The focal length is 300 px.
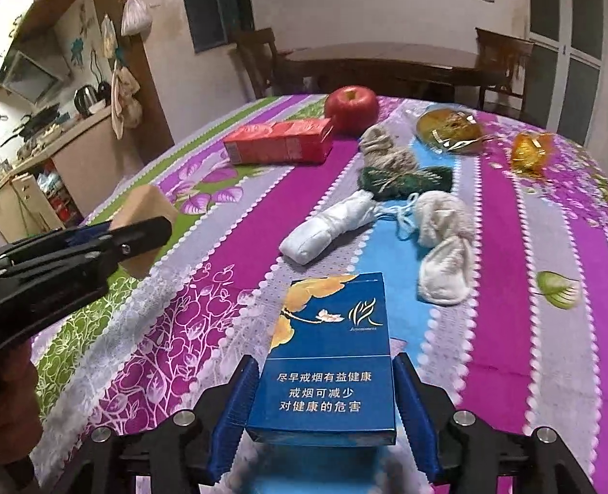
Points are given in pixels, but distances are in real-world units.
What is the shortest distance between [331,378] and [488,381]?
99mm

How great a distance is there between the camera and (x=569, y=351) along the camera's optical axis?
127 millimetres

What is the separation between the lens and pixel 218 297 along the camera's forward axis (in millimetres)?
211

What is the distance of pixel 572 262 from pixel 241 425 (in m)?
0.28

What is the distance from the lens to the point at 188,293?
8.61 inches

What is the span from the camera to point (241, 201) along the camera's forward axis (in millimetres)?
305

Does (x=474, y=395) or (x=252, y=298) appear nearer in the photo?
(x=474, y=395)

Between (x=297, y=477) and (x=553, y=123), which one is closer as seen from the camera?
(x=297, y=477)

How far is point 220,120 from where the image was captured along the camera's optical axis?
58.9 cm

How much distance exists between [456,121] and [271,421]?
38.8cm

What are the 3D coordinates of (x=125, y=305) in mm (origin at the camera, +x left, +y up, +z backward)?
(155, -45, -220)

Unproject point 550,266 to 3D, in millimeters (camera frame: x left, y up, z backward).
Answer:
(-200, -9, -181)

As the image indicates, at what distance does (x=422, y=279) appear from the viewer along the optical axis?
182mm

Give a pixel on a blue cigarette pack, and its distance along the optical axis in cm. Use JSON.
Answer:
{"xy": [328, 356], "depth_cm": 11.6}

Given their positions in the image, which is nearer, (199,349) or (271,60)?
(199,349)

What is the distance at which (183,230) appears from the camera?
0.29m

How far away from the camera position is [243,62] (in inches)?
70.56

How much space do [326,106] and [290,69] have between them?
100.2cm
